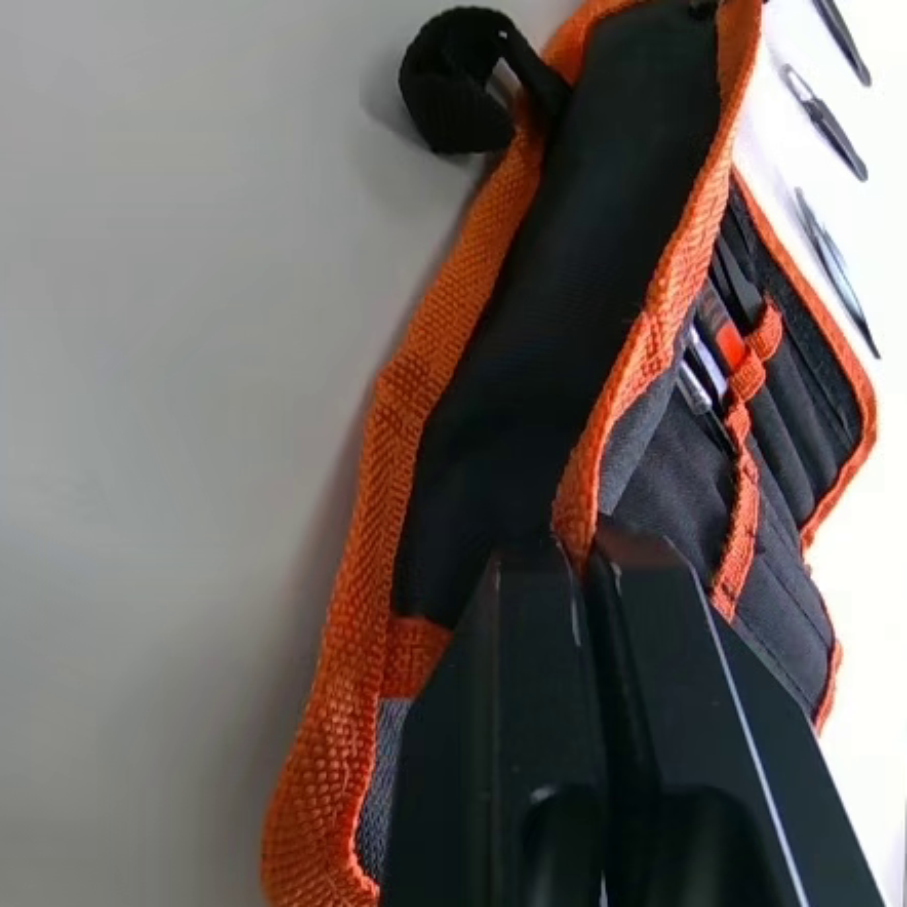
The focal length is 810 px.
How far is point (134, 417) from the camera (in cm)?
9.3
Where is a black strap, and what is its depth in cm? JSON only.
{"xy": [452, 60], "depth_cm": 12.5}
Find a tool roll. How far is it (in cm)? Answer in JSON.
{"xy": [688, 282], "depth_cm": 12.2}
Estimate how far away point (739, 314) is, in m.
0.214
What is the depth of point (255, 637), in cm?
9.9
